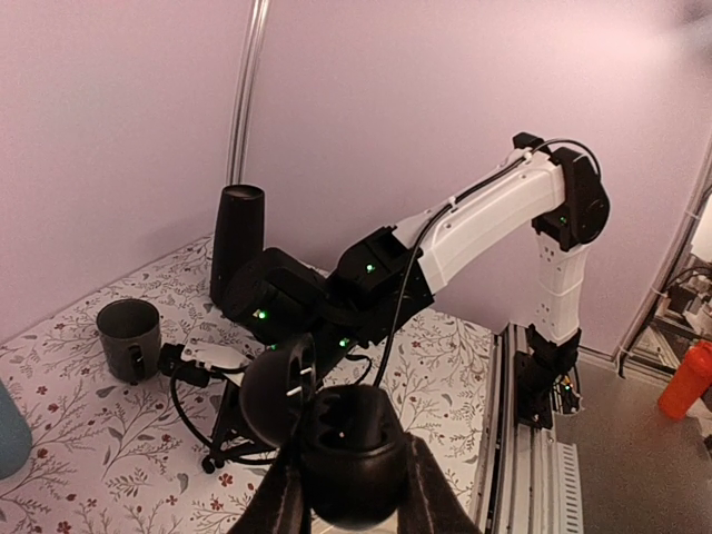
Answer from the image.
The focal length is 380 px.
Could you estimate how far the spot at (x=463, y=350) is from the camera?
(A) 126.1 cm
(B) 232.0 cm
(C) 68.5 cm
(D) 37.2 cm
C
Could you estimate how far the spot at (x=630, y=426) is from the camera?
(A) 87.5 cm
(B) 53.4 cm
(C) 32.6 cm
B
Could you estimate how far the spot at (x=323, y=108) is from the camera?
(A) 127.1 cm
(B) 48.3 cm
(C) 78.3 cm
C
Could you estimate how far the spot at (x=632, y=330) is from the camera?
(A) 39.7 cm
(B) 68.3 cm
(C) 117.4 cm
B
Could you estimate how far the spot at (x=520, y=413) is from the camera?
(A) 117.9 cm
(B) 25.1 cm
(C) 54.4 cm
C
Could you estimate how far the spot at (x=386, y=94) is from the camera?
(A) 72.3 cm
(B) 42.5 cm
A
